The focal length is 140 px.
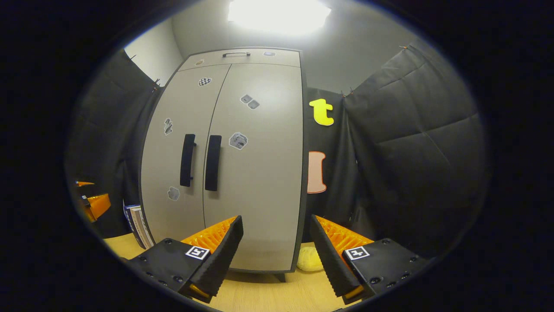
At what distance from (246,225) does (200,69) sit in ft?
1.962

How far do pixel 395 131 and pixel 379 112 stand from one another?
0.175m

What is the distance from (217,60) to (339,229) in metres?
0.626

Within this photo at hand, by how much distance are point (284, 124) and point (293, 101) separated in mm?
84

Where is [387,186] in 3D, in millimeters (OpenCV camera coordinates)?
(509, 145, 489)

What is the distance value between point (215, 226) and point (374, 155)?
754 millimetres

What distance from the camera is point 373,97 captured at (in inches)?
23.68

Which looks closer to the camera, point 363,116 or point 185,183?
point 185,183

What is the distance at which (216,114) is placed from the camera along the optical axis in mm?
327

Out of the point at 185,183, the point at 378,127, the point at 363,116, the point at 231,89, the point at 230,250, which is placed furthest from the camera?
the point at 363,116

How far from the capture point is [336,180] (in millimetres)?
841

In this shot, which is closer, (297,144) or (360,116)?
(297,144)

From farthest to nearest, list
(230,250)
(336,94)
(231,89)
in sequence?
(336,94), (231,89), (230,250)

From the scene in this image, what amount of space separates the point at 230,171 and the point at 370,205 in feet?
2.319

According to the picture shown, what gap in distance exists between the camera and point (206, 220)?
0.285 metres

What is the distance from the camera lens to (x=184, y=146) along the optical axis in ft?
0.935

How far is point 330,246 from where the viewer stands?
3.20 inches

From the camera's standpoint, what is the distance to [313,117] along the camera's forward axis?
92.2 cm

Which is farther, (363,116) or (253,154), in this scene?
(363,116)

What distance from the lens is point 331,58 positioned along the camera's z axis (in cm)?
101.5

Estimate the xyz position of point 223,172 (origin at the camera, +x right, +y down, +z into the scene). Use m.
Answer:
(-0.128, 0.034, 0.308)

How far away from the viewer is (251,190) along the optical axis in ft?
1.006

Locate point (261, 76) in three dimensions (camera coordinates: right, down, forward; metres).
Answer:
(-0.050, -0.283, 0.352)
